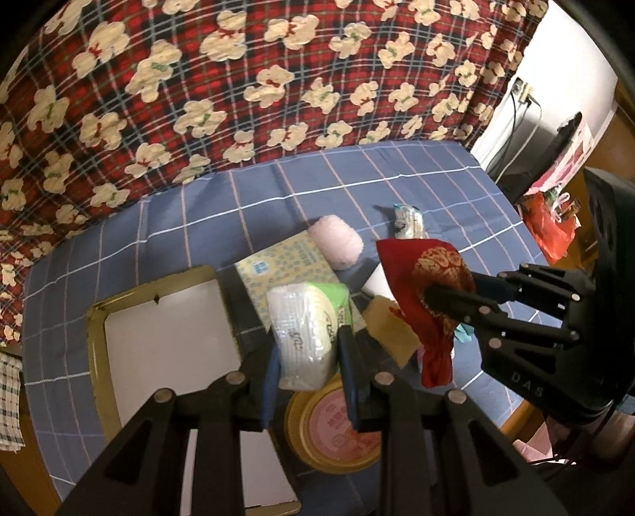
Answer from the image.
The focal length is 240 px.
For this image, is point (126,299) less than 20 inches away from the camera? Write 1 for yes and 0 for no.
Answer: 1
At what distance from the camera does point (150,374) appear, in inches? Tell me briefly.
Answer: 9.0 inches or so.
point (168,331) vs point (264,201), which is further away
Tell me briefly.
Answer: Point (264,201), it's more distant.
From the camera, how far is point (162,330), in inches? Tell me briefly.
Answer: Somewhere near 10.0 inches.
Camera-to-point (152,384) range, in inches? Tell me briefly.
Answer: Point (152,384) sits about 8.8 inches away.
